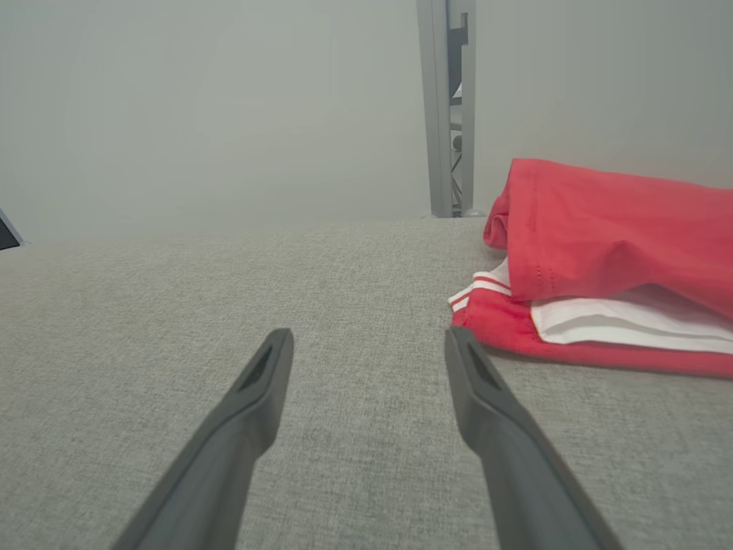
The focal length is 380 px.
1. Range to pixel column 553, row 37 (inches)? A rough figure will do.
Its depth is about 18 inches.
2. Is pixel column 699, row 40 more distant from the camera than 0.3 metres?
Yes.
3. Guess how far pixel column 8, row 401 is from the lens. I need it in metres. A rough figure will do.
Approximately 0.18 metres.
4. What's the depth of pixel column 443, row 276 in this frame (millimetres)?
Estimated at 225 millimetres.
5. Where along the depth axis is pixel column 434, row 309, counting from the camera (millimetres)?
It's 196 millimetres away.
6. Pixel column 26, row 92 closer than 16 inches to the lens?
No.
